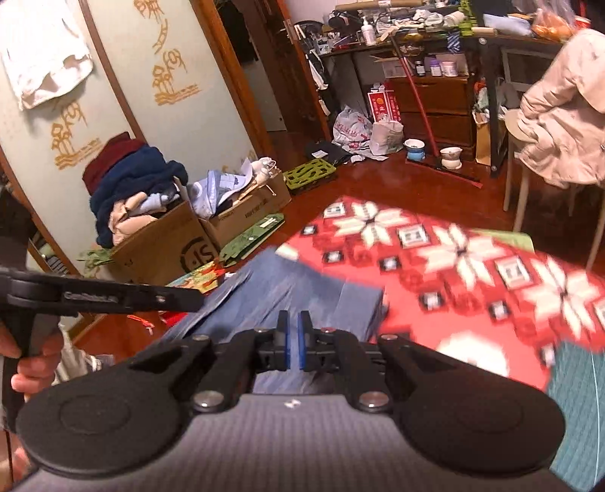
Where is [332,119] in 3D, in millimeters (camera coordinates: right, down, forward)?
(254, -896, 1763)

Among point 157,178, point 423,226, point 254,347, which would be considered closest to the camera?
point 254,347

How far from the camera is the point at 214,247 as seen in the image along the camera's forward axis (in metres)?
1.294

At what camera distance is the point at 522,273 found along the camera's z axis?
0.217m

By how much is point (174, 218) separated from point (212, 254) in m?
0.256

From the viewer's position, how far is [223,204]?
1.289m

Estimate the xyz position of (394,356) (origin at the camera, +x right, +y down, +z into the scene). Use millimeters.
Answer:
(28, 30, 73)

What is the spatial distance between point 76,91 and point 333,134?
175.1 cm

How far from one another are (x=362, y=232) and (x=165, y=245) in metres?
1.010

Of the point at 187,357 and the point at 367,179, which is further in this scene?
the point at 367,179

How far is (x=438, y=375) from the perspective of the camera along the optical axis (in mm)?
58

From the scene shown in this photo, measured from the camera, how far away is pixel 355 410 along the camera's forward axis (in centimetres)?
5.2

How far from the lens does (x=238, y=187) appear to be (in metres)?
1.277

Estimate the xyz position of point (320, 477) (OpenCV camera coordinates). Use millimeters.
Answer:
(4, 35, 34)

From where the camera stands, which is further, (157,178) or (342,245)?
(157,178)

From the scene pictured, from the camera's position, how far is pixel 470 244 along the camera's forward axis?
0.271 m

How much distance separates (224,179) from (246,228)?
26.6cm

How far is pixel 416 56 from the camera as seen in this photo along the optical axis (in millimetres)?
1072

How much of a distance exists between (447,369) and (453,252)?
0.807 feet

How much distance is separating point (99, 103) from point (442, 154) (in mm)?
1977

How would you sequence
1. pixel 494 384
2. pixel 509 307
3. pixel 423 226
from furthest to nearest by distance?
pixel 423 226 → pixel 509 307 → pixel 494 384

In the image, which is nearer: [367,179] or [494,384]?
[494,384]

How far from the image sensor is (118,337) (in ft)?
3.674
